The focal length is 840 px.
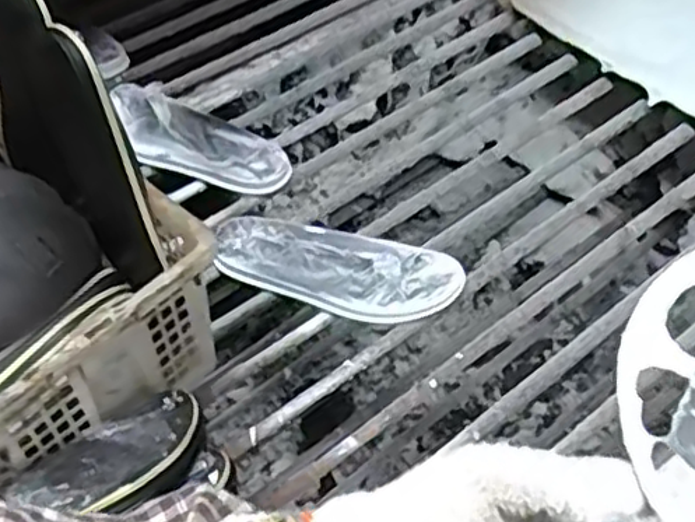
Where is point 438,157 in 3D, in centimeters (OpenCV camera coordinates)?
(15.6, -17.7, 143.7)

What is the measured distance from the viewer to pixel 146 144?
102.1 cm

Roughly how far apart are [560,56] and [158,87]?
565 mm

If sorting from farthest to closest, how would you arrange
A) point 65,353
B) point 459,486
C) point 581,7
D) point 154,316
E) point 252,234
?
point 581,7 > point 252,234 > point 154,316 > point 65,353 > point 459,486

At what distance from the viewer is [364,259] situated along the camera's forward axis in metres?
0.88

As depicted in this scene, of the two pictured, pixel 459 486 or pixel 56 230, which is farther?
pixel 56 230

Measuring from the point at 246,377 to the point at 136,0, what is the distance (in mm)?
748

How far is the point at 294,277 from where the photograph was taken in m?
0.87

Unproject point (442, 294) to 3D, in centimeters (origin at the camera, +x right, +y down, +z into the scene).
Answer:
(9.7, 3.4, 85.6)

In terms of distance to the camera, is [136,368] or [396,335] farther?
[396,335]

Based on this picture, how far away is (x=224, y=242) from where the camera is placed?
90.4 centimetres

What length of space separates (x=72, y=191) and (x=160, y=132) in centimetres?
31.4

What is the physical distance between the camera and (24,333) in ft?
2.17

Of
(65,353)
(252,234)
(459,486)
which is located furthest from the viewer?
(252,234)

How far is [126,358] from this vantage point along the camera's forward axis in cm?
65.9

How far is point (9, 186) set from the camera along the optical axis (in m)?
0.69

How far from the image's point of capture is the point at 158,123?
41.12 inches

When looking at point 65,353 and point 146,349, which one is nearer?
point 65,353

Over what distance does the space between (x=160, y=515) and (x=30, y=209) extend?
1.226ft

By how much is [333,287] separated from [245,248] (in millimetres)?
107

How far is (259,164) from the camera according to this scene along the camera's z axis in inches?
38.80

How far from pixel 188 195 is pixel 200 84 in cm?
23.8

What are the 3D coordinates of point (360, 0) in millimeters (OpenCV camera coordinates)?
(20, -410, 1319)
